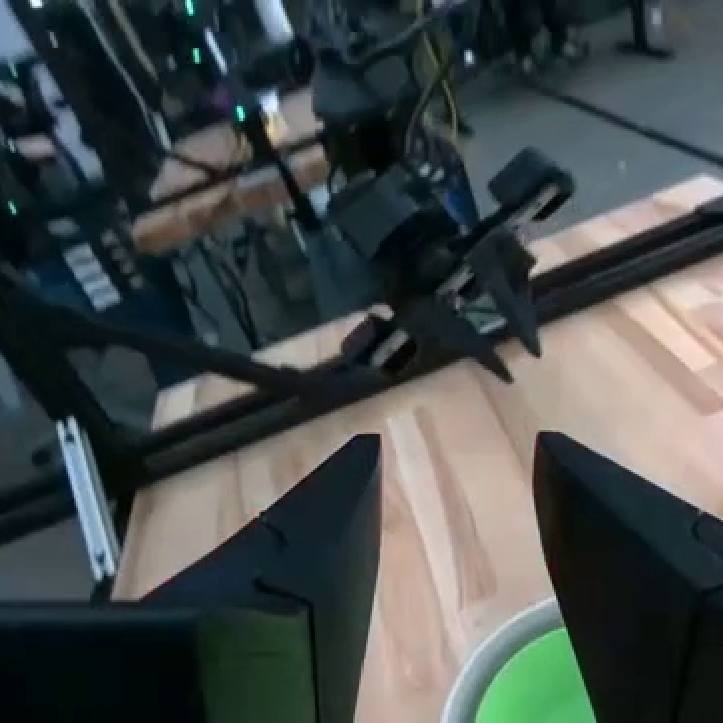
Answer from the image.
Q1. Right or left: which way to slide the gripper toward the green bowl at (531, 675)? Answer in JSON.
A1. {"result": "right"}

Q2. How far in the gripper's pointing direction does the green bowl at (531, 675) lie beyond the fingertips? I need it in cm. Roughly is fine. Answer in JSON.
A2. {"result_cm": 17}

